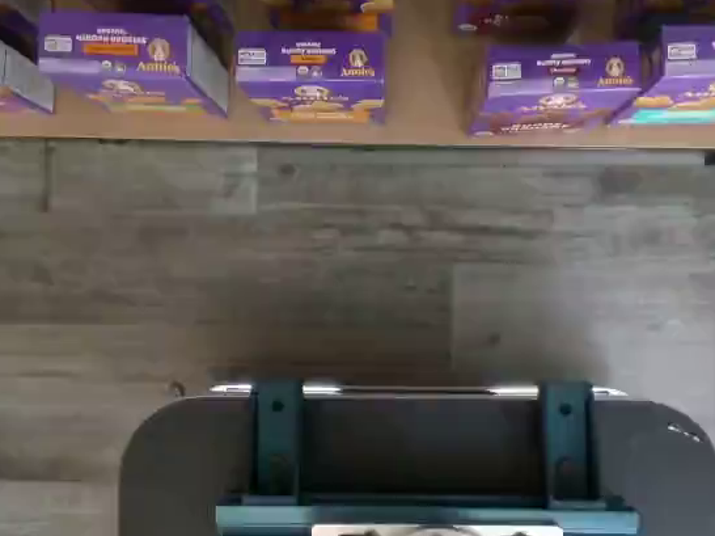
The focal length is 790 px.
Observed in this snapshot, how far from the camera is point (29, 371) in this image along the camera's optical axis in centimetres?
101.5

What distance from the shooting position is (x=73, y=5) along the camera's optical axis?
0.953 m

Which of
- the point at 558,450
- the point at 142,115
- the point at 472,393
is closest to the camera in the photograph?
the point at 558,450

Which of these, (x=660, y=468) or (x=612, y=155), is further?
(x=612, y=155)

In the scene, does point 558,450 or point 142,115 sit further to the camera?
point 142,115

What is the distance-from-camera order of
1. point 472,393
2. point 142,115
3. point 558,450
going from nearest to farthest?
point 558,450, point 472,393, point 142,115

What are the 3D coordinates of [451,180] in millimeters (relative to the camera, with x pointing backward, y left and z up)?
(-992, -118, 110)

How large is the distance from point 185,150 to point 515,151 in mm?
417

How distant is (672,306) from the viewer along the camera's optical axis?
97.5 cm

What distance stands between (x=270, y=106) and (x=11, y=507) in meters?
0.614

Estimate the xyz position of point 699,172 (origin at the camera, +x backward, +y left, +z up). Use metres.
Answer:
(-0.973, -0.420, 0.117)

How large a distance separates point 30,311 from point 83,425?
0.524 ft

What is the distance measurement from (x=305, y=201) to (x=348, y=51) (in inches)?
11.93

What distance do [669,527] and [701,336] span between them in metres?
0.386

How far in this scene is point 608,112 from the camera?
813mm

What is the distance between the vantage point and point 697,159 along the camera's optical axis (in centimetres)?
97.4

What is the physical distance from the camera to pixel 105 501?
39.65 inches

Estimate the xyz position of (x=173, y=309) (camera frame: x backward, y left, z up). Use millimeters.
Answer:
(-1008, 234, -53)

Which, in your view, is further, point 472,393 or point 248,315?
point 248,315

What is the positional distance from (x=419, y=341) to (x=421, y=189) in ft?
0.629

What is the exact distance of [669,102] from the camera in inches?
31.34

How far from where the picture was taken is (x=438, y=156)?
99.3cm

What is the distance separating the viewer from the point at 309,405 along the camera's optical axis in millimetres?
669
